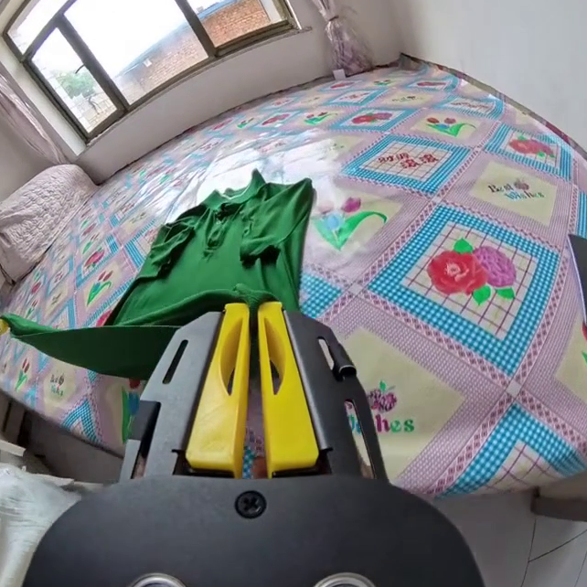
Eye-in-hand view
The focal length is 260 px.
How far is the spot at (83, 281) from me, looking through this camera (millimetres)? Somewhere near 972 millimetres.
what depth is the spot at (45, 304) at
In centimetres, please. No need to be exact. 103 centimetres from the camera.
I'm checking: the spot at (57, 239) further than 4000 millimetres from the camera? no
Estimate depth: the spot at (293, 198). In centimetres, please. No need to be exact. Close to 64 centimetres.
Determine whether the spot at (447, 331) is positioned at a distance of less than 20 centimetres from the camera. no
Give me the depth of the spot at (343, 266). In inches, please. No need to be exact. 20 inches or so.
